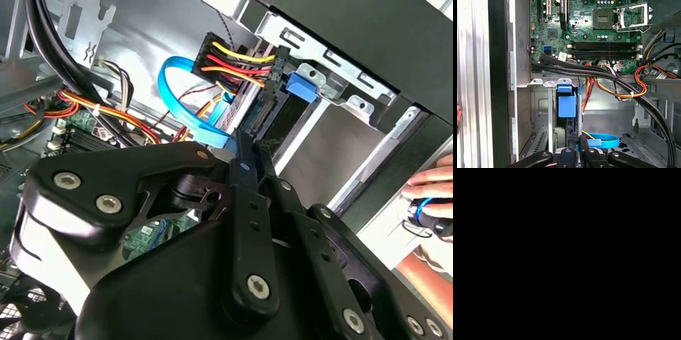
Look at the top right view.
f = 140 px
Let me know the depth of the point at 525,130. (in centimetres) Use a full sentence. Looking through the camera, the point at 525,130 is about 26.6 cm away.
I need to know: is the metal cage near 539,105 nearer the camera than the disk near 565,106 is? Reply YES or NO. NO.
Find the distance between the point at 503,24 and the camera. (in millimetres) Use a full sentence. From the viewpoint of this photo, the point at 503,24 is 148 mm away.
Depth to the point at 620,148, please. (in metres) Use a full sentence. The point at 620,148 is at a depth of 0.278 m.
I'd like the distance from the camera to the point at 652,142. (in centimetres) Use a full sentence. The distance from the camera to the point at 652,142 is 27.0 cm.
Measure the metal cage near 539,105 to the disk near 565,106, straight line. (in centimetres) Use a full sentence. Between the metal cage near 539,105 and the disk near 565,106, the distance is 17.0 cm.
